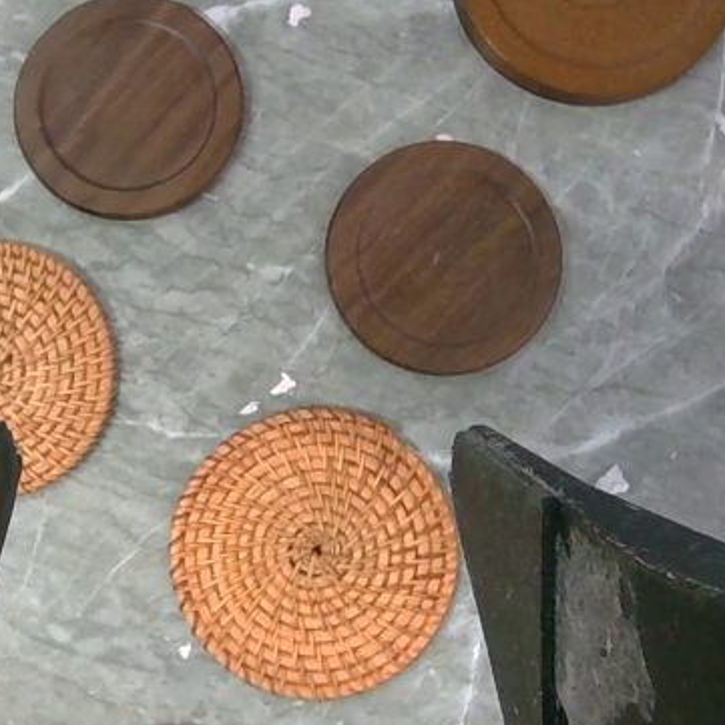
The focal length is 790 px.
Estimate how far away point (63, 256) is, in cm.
30.9
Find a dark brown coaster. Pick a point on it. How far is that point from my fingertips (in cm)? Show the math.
Where the fingertips would meet: pixel (245, 433), depth ≈ 14.9 cm
Dark brown coaster: pixel (129, 93), depth ≈ 30.7 cm
Ahead = object depth - fingertip depth = 30.7 - 14.9 = 15.8 cm
Right of the fingertips ≈ -4.8 cm
Down from the fingertips ≈ -11.4 cm
Total distance = sqrt(ahead^2 + right^2 + down^2) = sqrt(15.8^2 + (-4.8)^2 + (-11.4)^2) = 20.1 cm
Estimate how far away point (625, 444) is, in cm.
30.0
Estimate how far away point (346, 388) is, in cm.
30.3
